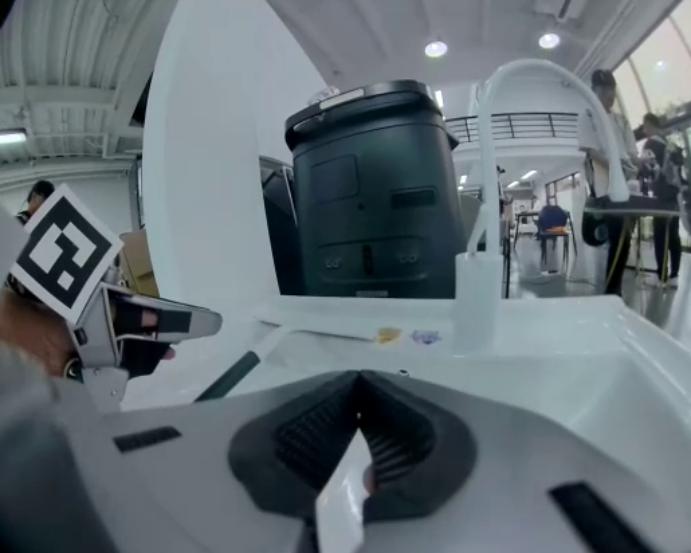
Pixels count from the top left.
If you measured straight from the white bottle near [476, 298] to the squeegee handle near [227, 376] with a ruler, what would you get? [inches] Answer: 12.0
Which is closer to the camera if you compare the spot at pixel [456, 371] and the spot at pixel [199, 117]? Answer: spot at pixel [456, 371]
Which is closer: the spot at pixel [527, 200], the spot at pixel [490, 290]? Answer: spot at pixel [490, 290]
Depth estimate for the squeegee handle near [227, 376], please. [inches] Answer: 8.4
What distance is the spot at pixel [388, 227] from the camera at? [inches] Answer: 21.1
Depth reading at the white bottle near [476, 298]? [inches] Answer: 8.0
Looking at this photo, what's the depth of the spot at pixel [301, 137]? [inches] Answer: 22.7
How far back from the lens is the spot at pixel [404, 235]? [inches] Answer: 20.7
